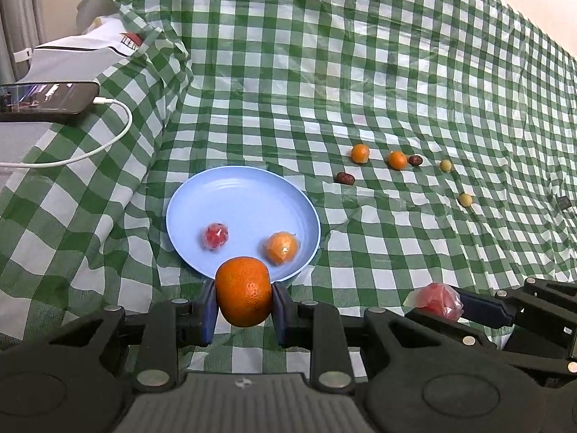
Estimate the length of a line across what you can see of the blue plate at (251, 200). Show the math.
Actual size ≈ 19.8 cm
Edges: (166, 219), (319, 227)
Apparent size = √((319 − 166)² + (227 − 219)²) = 153 px
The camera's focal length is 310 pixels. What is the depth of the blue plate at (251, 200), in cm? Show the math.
Depth = focal length × actual size / apparent size = 310 × 19.8 / 153 = 40.1 cm
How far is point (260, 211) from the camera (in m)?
0.43
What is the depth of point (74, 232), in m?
0.25
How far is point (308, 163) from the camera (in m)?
0.53
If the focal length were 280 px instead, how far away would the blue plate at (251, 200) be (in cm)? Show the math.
Depth = focal length × actual size / apparent size = 280 × 19.8 / 153 = 36.2 cm
